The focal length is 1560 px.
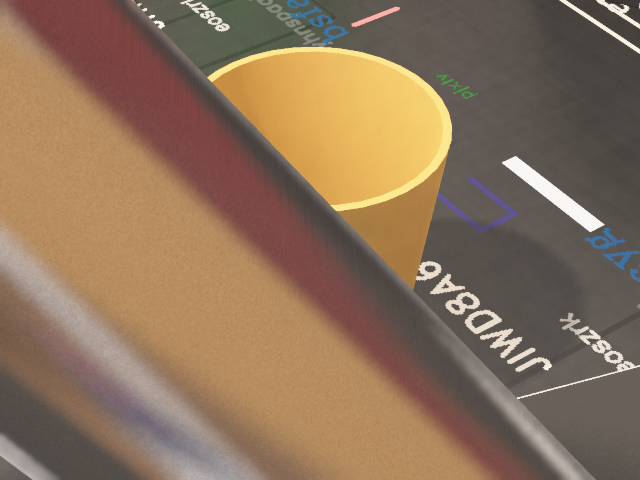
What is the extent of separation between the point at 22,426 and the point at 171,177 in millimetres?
51

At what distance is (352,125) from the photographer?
571 mm

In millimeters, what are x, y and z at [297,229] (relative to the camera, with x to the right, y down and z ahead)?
(-4, -2, 280)

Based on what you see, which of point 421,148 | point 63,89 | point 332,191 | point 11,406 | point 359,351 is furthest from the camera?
point 332,191

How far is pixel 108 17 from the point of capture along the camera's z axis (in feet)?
0.839

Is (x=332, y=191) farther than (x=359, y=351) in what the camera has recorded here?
Yes

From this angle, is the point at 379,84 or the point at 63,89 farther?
the point at 379,84

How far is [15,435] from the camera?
272 millimetres

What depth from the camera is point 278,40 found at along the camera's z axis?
2.471 feet

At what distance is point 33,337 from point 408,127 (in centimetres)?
31.5

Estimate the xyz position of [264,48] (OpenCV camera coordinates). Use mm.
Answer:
(-27, -92, 748)

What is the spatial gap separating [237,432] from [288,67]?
30.0 cm

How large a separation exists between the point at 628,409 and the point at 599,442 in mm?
20

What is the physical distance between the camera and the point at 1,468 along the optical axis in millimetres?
549

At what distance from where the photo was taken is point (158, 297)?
25.8cm

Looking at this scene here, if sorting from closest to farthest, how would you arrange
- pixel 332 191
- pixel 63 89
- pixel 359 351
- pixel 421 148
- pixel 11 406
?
1. pixel 63 89
2. pixel 11 406
3. pixel 359 351
4. pixel 421 148
5. pixel 332 191

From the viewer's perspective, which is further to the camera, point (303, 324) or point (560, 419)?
point (560, 419)

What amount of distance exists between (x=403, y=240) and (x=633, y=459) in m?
0.115

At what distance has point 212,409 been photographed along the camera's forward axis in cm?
27.0

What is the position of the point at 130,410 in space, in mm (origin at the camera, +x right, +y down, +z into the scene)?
(-32, 29, 266)

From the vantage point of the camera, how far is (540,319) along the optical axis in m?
0.610

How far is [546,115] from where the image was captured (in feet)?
2.333

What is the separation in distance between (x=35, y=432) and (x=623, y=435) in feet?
1.071
